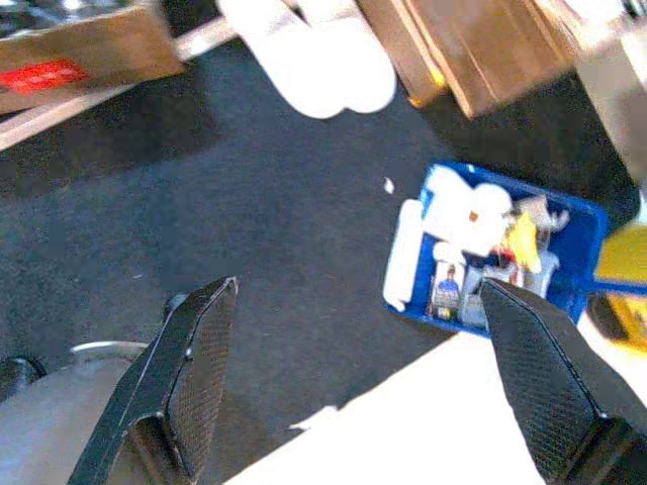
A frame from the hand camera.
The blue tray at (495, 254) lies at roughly 70.9 centimetres from the camera.
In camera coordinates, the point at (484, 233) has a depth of 67.9 centimetres.
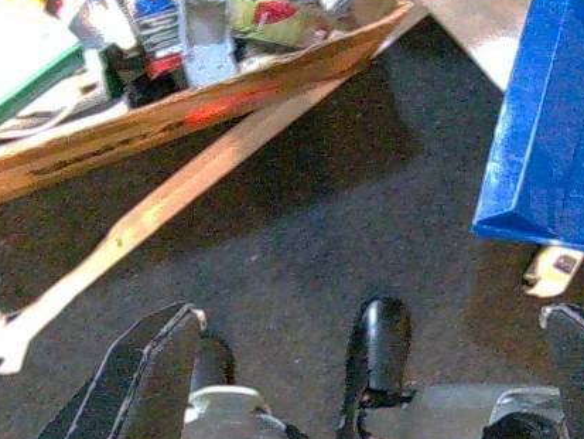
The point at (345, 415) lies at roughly 66.5 centimetres from the camera.
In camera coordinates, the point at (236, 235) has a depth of 67.5 centimetres.
